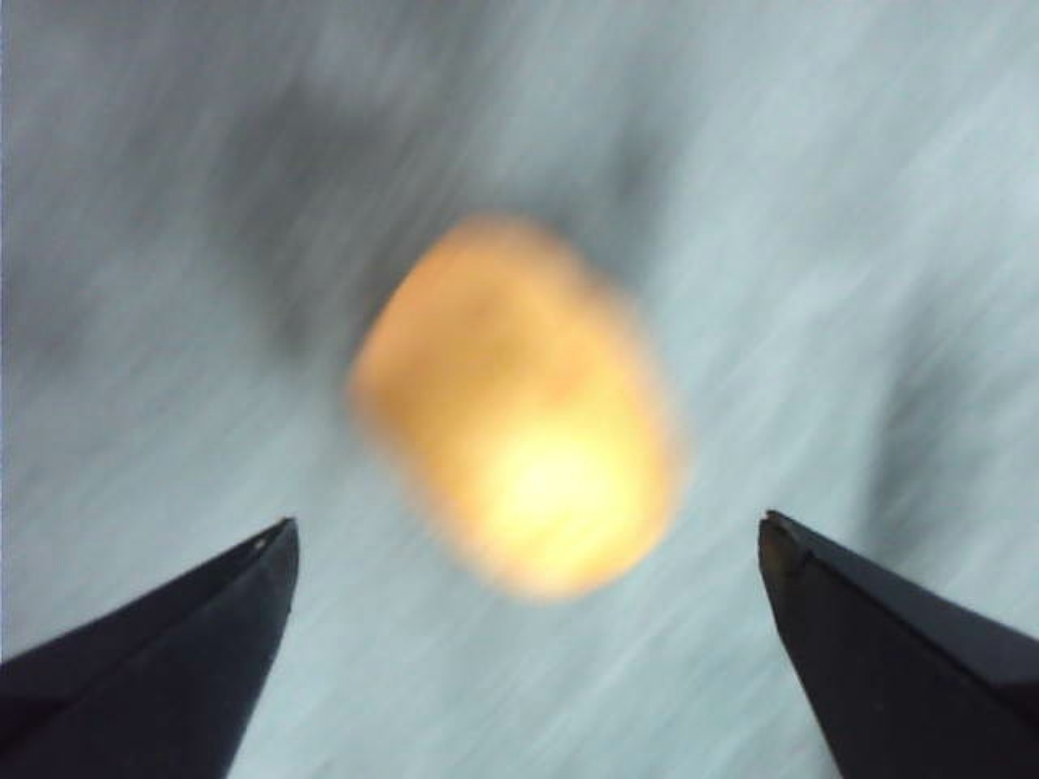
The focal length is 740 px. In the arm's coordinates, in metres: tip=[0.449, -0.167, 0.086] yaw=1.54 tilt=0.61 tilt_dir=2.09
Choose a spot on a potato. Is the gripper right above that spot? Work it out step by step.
Potato: at (504, 377)
Going straight down, the gripper lands at: (465, 511)
Error right in the picture ≈ 0.005 m
Error up in the picture ≈ 0.029 m
Picture right, in the arm's axes = (cos(yaw), sin(yaw)) = (cos(1.54), sin(1.54)) = (0.031, 1.000)
Picture up, in the arm's axes = (-sin(yaw), cos(yaw)) = (-1.000, 0.031)
Move = error right · picture right + error up · picture up = 0.005 · (0.031, 1.000) + 0.029 · (-1.000, 0.031) = (-0.029, 0.006) m
New position = tip + move = (0.449, -0.167) + (-0.029, 0.006) = (0.420, -0.161) m
Distance to move = √((-0.029)² + 0.006²) = 0.030 m
Lined up (within 0.02 m)? 0.030 ≥ 0.02, so no
